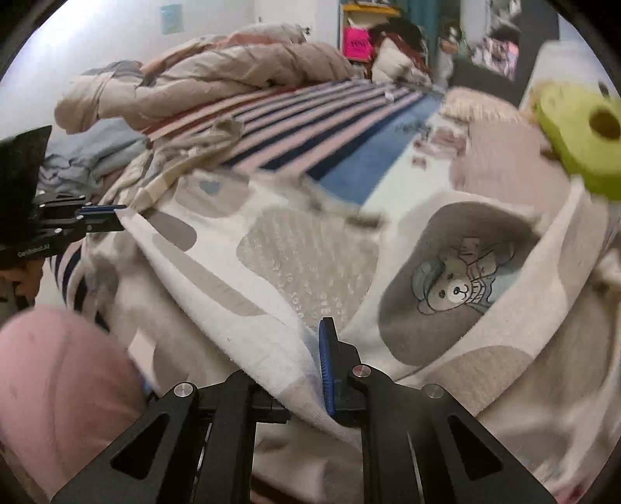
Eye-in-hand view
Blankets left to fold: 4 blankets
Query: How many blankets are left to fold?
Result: 4 blankets
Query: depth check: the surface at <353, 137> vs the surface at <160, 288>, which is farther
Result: surface at <353, 137>
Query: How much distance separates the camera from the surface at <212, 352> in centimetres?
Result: 14.8
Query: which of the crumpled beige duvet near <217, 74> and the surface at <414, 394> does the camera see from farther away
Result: crumpled beige duvet near <217, 74>
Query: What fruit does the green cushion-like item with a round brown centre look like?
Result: An avocado
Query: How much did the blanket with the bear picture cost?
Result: Can't tell from the photo
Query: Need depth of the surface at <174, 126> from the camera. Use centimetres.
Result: 51.2
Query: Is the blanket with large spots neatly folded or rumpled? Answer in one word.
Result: Rumpled
